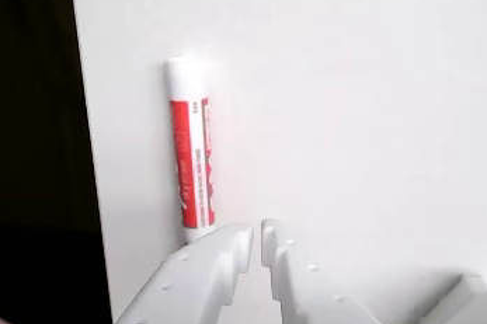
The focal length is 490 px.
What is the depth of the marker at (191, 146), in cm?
21.2
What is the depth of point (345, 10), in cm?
20.2
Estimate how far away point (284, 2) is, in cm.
20.5
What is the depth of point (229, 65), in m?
0.217
